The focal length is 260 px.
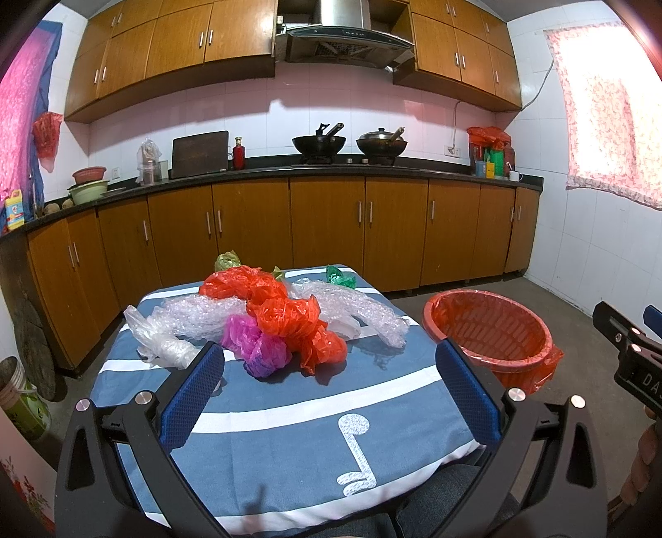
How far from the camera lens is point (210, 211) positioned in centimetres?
111.4

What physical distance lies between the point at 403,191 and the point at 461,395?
1.318m

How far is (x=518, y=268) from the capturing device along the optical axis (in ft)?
5.392

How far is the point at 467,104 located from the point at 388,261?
1.674 meters

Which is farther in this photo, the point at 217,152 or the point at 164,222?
the point at 217,152

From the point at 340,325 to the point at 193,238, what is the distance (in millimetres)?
1067

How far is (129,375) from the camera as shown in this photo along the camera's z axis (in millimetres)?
273

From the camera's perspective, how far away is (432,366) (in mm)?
318

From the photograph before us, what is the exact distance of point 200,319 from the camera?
36.1cm

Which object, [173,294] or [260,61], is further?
[260,61]

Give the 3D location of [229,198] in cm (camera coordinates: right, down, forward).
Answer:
(-47.9, -33.2, 111.3)

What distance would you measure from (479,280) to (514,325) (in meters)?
1.396

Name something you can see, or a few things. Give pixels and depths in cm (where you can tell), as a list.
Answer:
- magenta bag (257, 344): 29.8 cm
- bucket (21, 397)
- blue striped table (290, 410): 25.8 cm
- clear bag (161, 344)

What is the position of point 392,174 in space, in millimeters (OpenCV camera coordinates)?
(315, -483, 1226)

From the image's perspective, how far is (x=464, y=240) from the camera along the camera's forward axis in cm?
145.0

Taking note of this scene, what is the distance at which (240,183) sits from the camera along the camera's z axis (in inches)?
43.32

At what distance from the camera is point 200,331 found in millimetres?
358

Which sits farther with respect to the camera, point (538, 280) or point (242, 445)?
point (538, 280)
